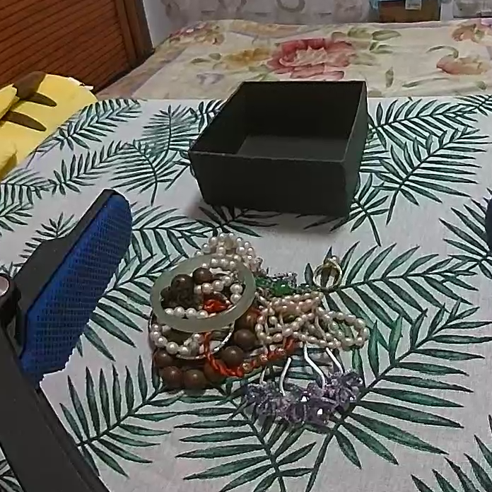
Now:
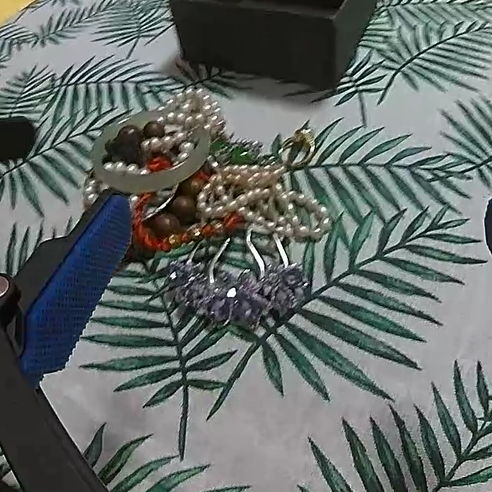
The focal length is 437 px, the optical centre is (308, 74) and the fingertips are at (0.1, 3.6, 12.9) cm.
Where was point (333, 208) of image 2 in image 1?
[368, 319]
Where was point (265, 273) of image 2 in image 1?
[327, 380]
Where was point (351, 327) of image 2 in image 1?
[403, 407]
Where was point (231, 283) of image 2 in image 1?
[301, 392]
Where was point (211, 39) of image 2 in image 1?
[232, 187]
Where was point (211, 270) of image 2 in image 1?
[281, 385]
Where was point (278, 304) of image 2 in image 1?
[342, 401]
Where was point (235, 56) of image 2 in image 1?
[256, 200]
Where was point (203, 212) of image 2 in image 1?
[262, 340]
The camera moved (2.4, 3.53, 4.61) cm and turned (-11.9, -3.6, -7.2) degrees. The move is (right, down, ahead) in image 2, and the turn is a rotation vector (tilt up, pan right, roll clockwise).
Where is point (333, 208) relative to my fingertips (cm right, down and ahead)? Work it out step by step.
Match in image 1: (368, 319)
Lens distortion: too large to triangulate
Depth ≈ 21.8 cm
Right of the camera ≈ 1.3 cm
Down from the camera ≈ 6.9 cm
From the fingertips = (right, down, depth) - fingertips = (1.3, 6.9, 21.8) - (0.1, 3.6, 12.9) = (1.2, 3.3, 8.9) cm
Would the fingertips close on that exact spot? no
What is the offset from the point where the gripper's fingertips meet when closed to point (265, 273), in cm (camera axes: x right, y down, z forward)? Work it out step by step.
Match in image 1: (327, 380)
Lens distortion: significant, but it mostly cancels in the depth
Corrected for the turn = (327, 380) rotated by (11.9, 3.6, 7.2) degrees = (322, 263)
Shift in x = 322 - 265 = 57 px
Pixels from centre = 322 - 308 = 14 px
Depth = (focal length × move right - pixels from centre × move ahead) / shift = (437 × 2.4 - 14 × 4.61) / 57 = (1048.8 - 64.54) / 57 = 984.26 / 57 = 17.3 cm
Right of the camera ≈ -1.9 cm
Down from the camera ≈ 8.6 cm
From the fingertips = (right, down, depth) - fingertips = (-1.9, 8.6, 17.3) - (0.1, 3.6, 12.9) = (-2.0, 5.0, 4.4) cm
Would the fingertips close on that exact spot? no
